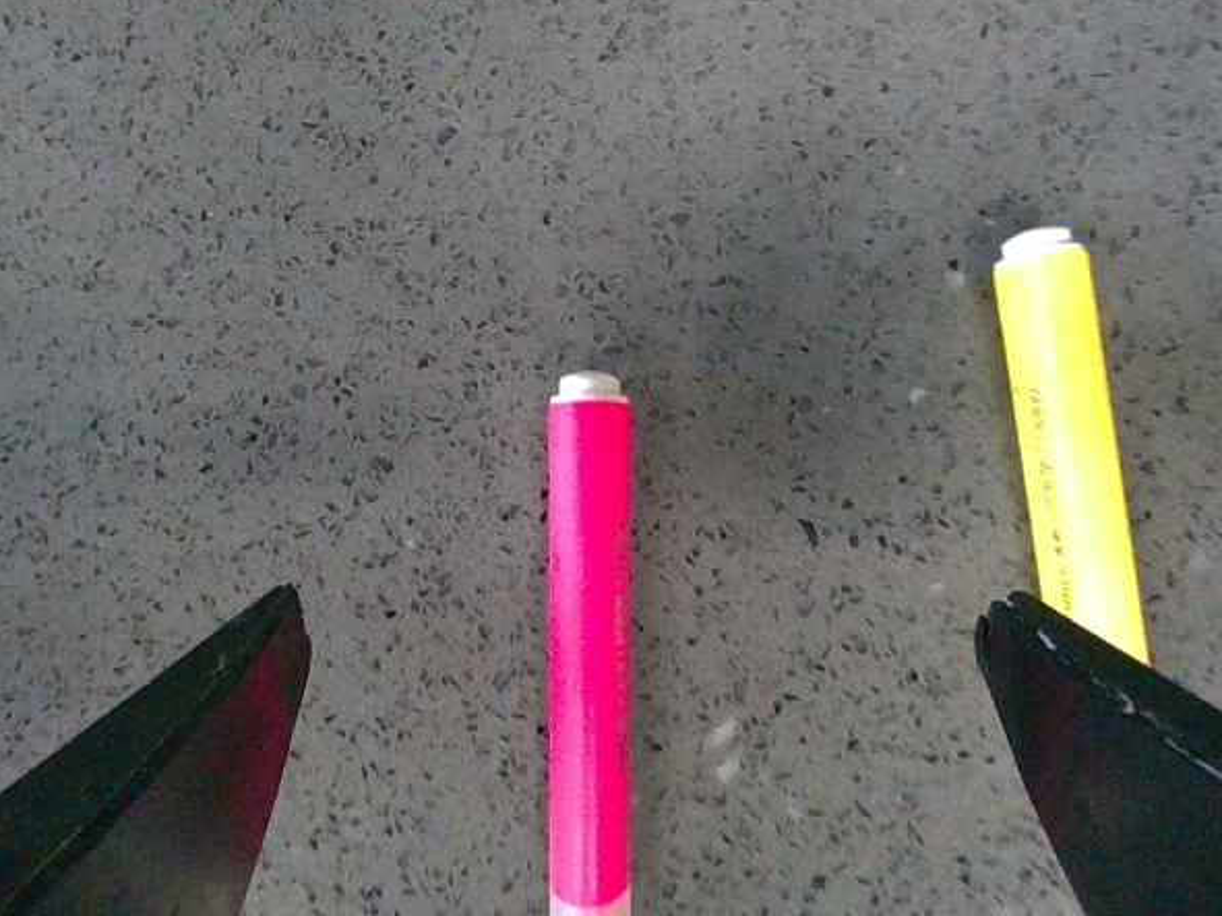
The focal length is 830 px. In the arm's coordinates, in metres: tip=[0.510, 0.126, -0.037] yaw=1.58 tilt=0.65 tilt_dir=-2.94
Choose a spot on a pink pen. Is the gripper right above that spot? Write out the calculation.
Pink pen: pixel (590, 418)
Where the gripper would land: (642, 584)
Gap right in the picture: about -0.010 m
Gap up in the picture: about 0.030 m
Picture right, in the arm's axes = (cos(yaw), sin(yaw)) = (cos(1.58), sin(1.58)) = (-0.009, 1.000)
Picture up, in the arm's axes = (-sin(yaw), cos(yaw)) = (-1.000, -0.009)
Move = gap right * picture right + gap up * picture up = -0.010 * (-0.009, 1.000) + 0.030 * (-1.000, -0.009) = (-0.030, -0.010) m
Goal = tip + move = (0.510, 0.126) + (-0.030, -0.010) = (0.480, 0.116) m
Length of the move = sqrt((-0.030)^2 + (-0.010)^2) = 0.032 m
Lined up (within 0.02 m)? 0.032 >= 0.02, so no
